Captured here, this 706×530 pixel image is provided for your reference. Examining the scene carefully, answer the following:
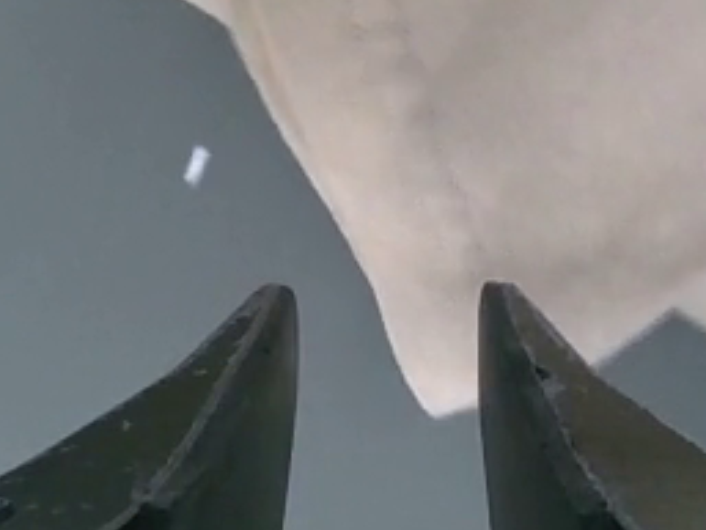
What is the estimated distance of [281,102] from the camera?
198 millimetres

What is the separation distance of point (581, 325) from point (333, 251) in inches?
1.96

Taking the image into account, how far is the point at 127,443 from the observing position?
92 millimetres

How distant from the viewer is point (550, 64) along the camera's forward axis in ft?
0.616

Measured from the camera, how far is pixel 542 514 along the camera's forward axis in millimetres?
87

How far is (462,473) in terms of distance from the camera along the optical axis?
0.740ft

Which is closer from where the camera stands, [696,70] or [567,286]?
[696,70]

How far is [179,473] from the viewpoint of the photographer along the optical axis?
3.35 inches

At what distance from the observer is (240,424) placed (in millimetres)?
97

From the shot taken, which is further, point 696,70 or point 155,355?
point 155,355

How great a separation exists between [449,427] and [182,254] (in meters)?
0.064

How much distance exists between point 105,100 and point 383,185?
0.056 m

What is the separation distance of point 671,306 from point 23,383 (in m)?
0.135

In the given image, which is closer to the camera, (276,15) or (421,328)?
(276,15)

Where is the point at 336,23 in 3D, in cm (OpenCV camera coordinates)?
(-0.3, -4.3, 18.8)

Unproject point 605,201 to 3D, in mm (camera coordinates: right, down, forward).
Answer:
(47, -12, 197)

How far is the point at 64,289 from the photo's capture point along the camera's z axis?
22.5 cm
